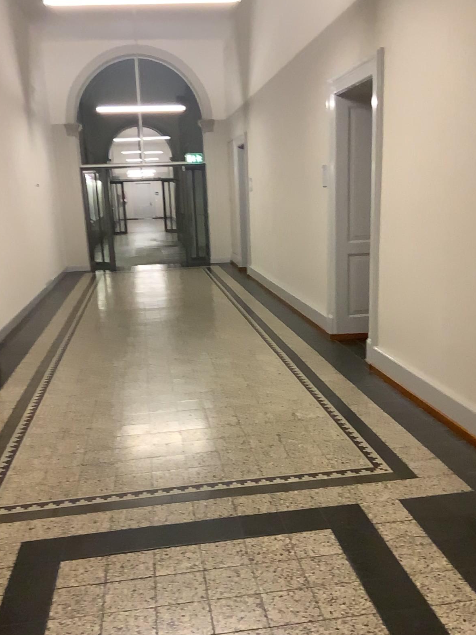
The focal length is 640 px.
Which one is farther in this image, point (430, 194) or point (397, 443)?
point (430, 194)

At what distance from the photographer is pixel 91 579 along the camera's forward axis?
2575mm

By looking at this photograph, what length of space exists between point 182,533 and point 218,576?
1.27 feet

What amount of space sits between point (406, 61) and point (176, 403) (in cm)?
284

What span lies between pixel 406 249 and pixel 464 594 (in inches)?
104

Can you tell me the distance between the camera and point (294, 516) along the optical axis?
120 inches

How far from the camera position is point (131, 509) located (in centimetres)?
315

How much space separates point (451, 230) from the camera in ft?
12.6

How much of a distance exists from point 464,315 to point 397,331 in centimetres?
98

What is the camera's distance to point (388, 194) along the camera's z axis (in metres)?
4.74

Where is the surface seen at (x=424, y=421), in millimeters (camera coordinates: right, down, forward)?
(1199, 671, 4127)

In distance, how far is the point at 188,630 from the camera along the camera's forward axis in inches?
88.6

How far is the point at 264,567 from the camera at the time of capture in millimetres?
2624

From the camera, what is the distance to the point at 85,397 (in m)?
4.82

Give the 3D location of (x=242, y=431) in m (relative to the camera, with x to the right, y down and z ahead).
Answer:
(0.03, 0.72, 4.06)

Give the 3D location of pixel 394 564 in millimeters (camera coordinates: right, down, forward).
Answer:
(638, 1006, 2602)

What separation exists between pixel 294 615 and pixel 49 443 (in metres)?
2.21

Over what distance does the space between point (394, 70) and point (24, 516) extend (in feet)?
12.4

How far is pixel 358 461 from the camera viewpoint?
359 cm
